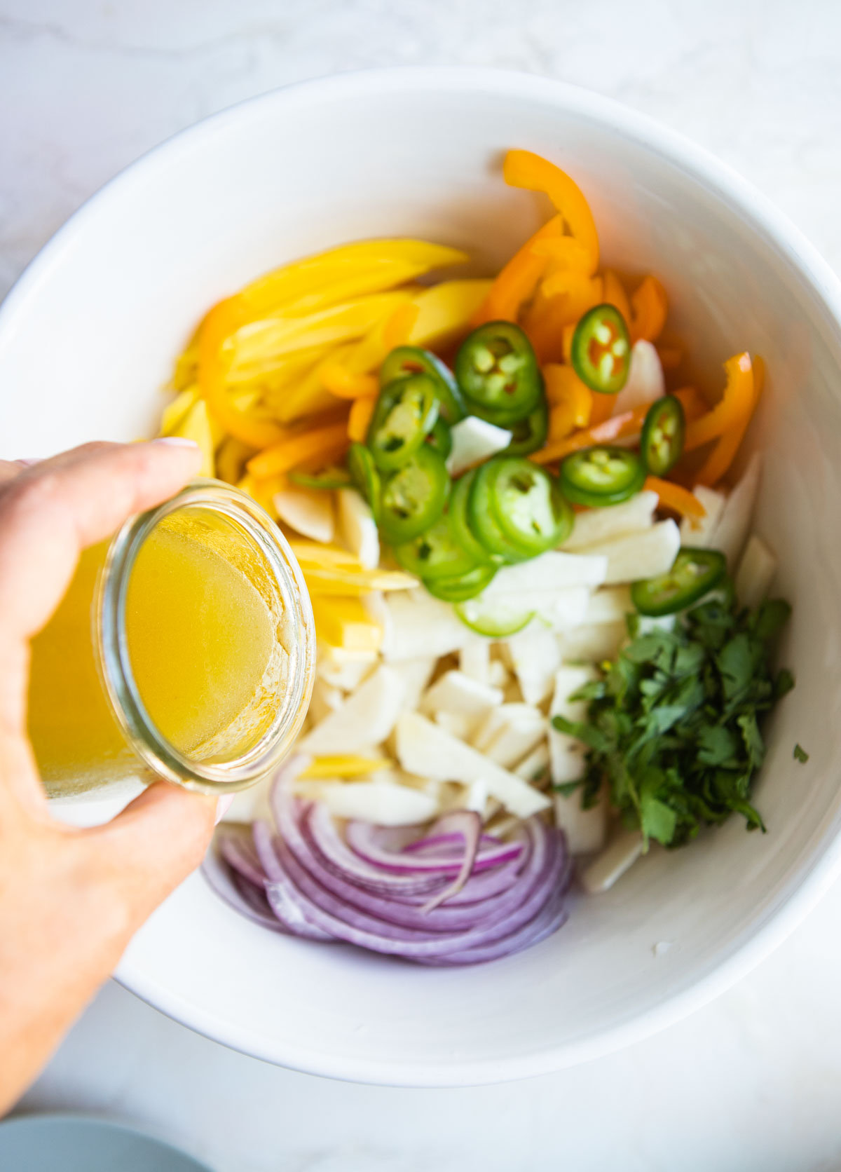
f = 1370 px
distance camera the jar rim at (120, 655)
269 millimetres.
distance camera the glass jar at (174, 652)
297 millimetres.
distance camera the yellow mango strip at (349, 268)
399 millimetres.
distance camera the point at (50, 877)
257 millimetres.
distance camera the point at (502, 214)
392 millimetres.
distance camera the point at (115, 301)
366 millimetres.
